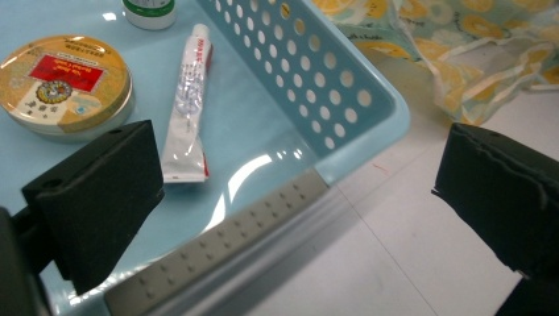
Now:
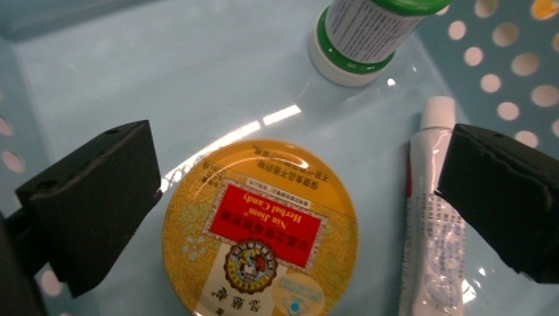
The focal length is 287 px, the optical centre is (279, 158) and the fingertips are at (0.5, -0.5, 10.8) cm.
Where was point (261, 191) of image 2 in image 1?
[66, 58]
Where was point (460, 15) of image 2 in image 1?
out of view
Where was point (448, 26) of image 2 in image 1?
out of view
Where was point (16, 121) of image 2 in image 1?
out of view
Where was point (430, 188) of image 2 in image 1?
[183, 62]
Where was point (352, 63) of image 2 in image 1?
[140, 8]
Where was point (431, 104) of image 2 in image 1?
[195, 27]
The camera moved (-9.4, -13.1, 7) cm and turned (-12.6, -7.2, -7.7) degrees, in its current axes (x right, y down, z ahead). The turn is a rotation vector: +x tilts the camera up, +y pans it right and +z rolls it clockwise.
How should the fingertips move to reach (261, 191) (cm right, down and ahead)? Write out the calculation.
Same point in image 1: (66, 58)
Lens distortion: small
With the camera's turn undone = (66, 58) rotated by (12.6, 7.2, 7.7) degrees = (116, -35)
Disparity in y = -35 - 191 = -226 px
Pixels from centre = -35 - 158 = -193 px
Depth = (focal length · move down - pixels from centre · move ahead) / disparity = (287 · (-13.1) - (-193) · 7) / (-226) = (-3759.7 - (-1351)) / (-226) = -2408.7 / (-226) = 10.7 cm
Right of the camera = (x - centre x) · depth / focal length = (261 - 279) · 10.7 / 287 = -0.7 cm
Down from the camera = (y - centre y) · depth / focal length = (191 - 158) · 10.7 / 287 = 1.2 cm
From the fingertips = (right, down, depth) - fingertips = (-0.7, 1.2, 10.7) - (0.5, -0.5, 10.8) = (-1.2, 1.7, -0.1) cm
If I closed now, would that point be between the fingertips? maybe
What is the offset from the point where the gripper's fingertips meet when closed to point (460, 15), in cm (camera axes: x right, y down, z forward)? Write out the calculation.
Same point in image 1: out of view, so can't triangulate
Depth ≈ 13.1 cm
Right of the camera ≈ 8.4 cm
Down from the camera ≈ -6.6 cm
From the fingertips = (right, down, depth) - fingertips = (8.4, -6.6, 13.1) - (0.5, -0.5, 10.8) = (7.9, -6.1, 2.3) cm
If I closed now, would that point be between the fingertips? no
